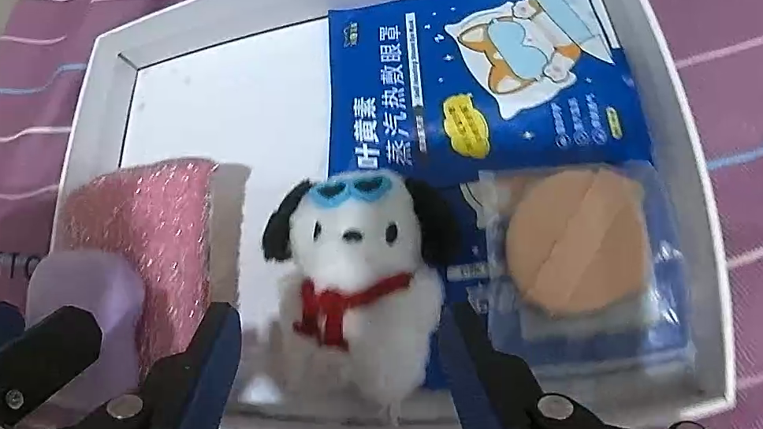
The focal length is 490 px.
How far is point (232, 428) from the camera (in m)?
0.146
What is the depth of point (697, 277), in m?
0.121
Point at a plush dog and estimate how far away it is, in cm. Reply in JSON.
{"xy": [359, 282], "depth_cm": 14.8}
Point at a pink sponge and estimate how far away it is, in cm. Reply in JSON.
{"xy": [147, 227], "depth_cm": 18.4}
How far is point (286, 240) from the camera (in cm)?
17.1
